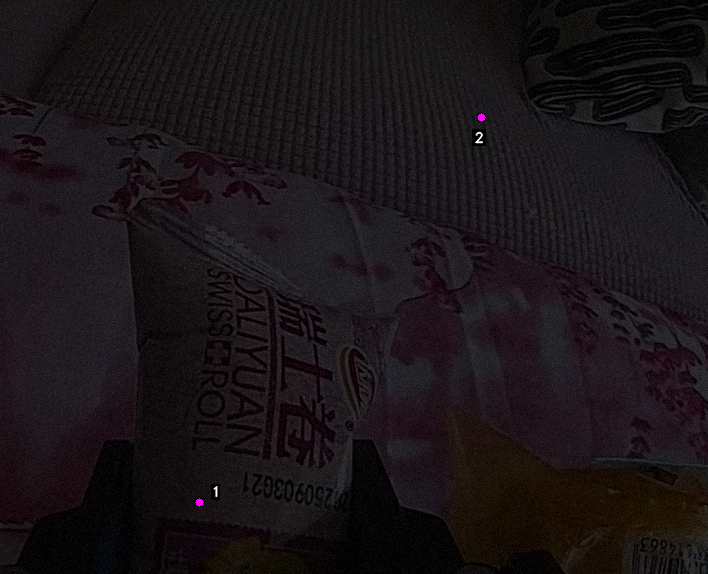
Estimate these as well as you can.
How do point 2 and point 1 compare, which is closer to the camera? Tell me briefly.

Going with point 1.

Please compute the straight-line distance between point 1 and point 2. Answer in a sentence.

It's about 40.9cm.

